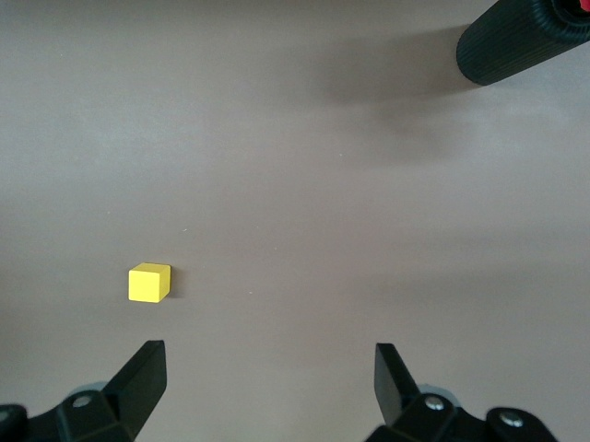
Which way should the camera pan to bring the block seen at column 148, row 278 to the centre of the view, left or right? left
Would the black ribbed cylinder seen at column 519, row 34 have to shift left in the image to move horizontally toward the block seen at column 148, row 278? yes
If you read the photo like a line of Hebrew text, does the black ribbed cylinder seen at column 519, row 34 come after or before the middle? before
With image rows numbered from the top starting at zero, is the row number of the black ribbed cylinder seen at column 519, row 34 smaller than that of the block seen at column 148, row 278? yes
